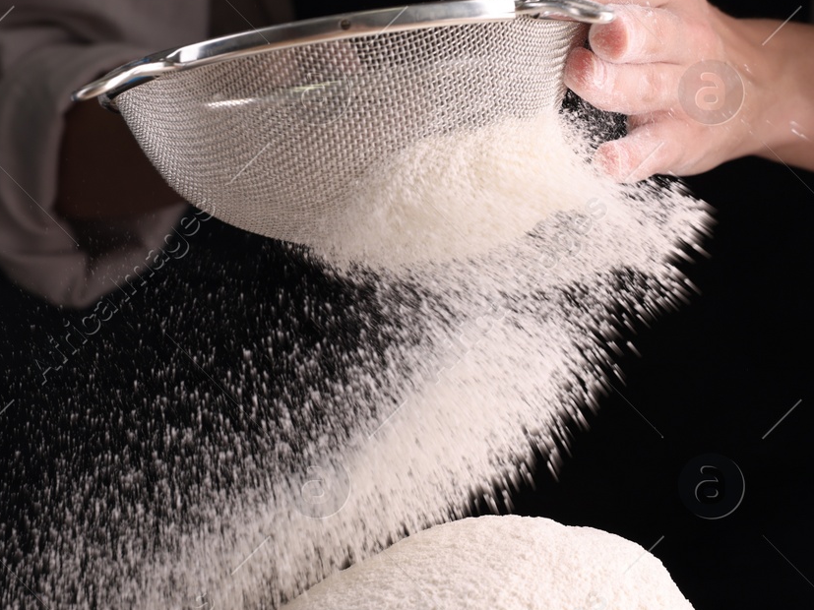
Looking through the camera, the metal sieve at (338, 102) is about 69 centimeters away.
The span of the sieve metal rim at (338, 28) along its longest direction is 20 centimeters.
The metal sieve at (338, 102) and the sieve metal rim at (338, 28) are 6 centimeters apart.
